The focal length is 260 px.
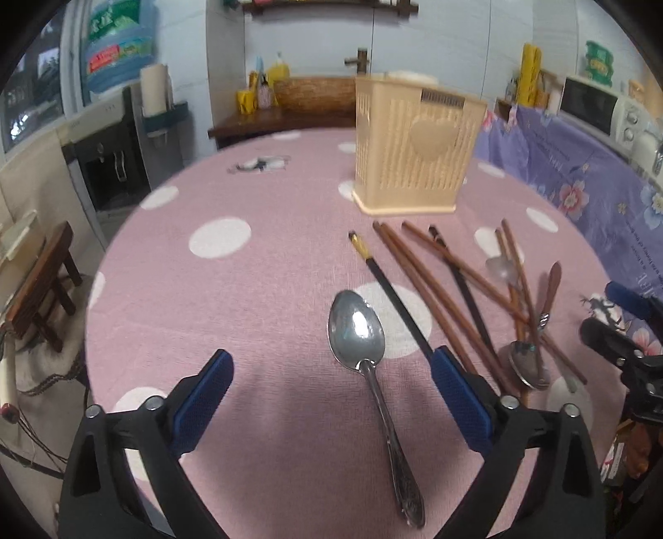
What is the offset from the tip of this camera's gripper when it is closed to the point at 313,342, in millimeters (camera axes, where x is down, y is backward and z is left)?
(10, -42, 13)

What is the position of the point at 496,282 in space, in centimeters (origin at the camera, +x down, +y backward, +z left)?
(0.4, -21.7, -16.5)

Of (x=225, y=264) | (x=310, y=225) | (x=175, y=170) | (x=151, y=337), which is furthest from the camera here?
(x=175, y=170)

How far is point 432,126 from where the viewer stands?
0.688 ft

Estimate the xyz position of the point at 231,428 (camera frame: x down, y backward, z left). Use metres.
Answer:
(0.091, -0.126, 0.061)

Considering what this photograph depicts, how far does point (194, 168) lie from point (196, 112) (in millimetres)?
533

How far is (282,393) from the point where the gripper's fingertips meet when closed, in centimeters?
5.1

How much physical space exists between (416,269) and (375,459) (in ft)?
0.531

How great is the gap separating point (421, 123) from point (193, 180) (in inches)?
14.31

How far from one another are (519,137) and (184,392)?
1.154m

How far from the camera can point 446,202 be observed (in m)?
0.290

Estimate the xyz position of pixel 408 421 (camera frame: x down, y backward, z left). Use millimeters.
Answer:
(88, -133, -47)

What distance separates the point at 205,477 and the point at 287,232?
0.754 ft

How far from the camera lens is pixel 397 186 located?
10.34 inches

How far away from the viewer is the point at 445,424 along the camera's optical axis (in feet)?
0.424

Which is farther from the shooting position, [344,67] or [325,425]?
[344,67]

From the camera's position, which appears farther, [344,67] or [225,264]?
[344,67]

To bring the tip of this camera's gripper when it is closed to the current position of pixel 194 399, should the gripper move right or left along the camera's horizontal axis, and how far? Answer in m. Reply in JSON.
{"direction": "left", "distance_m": 0.048}

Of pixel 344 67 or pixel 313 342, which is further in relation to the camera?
pixel 344 67

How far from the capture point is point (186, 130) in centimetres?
73.0

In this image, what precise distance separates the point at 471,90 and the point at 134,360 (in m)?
1.530

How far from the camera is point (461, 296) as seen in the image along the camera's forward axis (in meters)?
0.203

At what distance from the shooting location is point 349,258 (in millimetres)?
232

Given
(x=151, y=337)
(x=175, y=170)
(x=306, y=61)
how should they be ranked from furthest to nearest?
(x=306, y=61), (x=175, y=170), (x=151, y=337)

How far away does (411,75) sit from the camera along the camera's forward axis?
55.6cm

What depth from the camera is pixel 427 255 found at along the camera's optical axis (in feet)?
0.788

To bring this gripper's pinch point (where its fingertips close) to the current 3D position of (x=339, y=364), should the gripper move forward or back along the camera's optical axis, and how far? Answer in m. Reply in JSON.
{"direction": "forward", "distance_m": 0.031}
